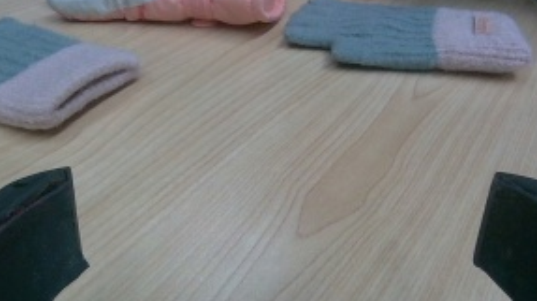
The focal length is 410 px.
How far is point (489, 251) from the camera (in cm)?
8.8
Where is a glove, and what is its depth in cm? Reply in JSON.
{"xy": [406, 38], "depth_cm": 26.7}
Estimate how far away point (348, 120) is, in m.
0.220
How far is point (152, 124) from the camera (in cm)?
22.1
